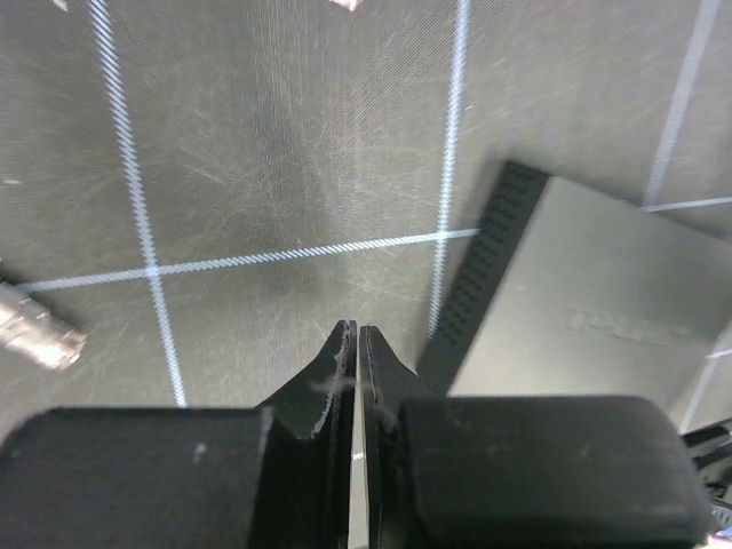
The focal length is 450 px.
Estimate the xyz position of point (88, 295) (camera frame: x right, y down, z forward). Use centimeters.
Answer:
(-8.8, 0.6, 14.0)

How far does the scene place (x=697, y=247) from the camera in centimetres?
19.4

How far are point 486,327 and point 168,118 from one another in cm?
13.0

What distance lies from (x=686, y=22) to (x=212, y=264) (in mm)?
200

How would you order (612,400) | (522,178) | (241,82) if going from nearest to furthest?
(612,400), (241,82), (522,178)

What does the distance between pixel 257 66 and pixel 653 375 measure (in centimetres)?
23.1

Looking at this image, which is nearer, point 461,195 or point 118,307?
point 118,307

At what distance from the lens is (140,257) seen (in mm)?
141

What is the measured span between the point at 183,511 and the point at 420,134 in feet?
0.475

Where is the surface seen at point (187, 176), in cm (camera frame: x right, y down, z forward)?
(-5.5, -3.0, 13.5)

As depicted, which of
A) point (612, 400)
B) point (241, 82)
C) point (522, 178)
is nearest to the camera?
point (612, 400)

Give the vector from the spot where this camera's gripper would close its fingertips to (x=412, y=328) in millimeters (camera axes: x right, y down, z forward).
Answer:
(23, 4, 43)

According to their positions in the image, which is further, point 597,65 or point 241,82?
point 597,65

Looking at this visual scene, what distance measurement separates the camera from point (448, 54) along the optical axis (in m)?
0.146

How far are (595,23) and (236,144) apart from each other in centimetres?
13.4

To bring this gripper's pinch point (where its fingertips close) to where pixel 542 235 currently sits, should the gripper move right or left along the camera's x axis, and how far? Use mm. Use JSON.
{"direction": "right", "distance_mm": 67}

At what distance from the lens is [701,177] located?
213mm

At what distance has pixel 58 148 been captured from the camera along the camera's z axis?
12.1cm

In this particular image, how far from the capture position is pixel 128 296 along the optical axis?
0.145 metres

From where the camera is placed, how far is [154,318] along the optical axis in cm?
15.1

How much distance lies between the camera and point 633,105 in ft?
0.591

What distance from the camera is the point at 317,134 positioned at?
14.3 centimetres

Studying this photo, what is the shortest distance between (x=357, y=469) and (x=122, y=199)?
0.159m

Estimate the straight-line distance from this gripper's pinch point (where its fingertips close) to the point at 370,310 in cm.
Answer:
3.2

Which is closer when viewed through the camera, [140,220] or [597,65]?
[140,220]

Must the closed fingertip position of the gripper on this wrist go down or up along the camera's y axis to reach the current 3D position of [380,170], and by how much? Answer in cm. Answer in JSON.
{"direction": "up", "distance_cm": 5.5}

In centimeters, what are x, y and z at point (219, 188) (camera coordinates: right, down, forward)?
(-4.6, -2.8, 14.0)
